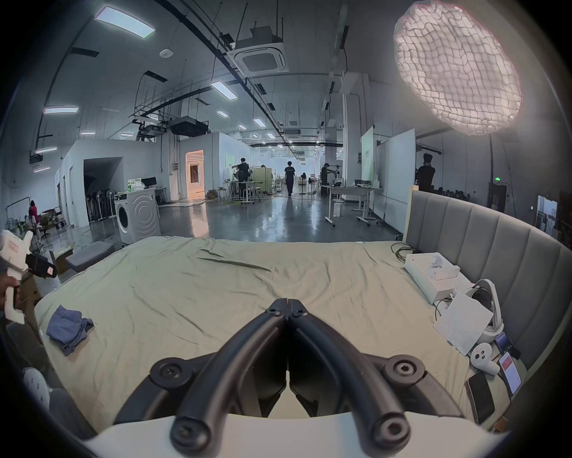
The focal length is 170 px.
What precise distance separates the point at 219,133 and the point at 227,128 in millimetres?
938

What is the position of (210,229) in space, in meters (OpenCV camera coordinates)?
(-1.437, 0.004, 3.045)

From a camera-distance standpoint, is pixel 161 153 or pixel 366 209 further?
pixel 161 153

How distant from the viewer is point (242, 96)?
5.147 metres

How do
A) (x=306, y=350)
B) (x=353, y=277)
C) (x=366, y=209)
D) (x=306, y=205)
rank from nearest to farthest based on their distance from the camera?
(x=306, y=350) < (x=353, y=277) < (x=366, y=209) < (x=306, y=205)

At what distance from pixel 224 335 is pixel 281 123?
8.395 meters

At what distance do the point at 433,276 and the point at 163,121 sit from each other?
834.6 cm

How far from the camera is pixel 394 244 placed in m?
0.954

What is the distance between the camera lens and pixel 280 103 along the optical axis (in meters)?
6.111

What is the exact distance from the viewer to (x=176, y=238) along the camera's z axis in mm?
1071

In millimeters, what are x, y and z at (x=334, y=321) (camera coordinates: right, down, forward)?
(140, 266, 431)

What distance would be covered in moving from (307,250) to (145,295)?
802 mm

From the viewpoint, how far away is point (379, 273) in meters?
0.656

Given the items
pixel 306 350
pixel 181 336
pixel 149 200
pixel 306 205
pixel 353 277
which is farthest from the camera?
pixel 306 205

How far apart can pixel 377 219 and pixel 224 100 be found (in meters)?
7.012

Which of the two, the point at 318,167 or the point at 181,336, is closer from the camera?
the point at 181,336

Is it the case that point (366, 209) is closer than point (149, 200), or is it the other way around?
point (149, 200)

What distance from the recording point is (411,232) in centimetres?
89.8

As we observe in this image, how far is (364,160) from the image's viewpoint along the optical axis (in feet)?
12.573

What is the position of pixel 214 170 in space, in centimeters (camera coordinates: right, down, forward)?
(-303.1, -248.5, 654.4)

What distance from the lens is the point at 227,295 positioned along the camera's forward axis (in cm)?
54.1

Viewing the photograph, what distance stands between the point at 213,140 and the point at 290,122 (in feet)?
11.807

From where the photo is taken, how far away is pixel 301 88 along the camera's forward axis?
5259 mm
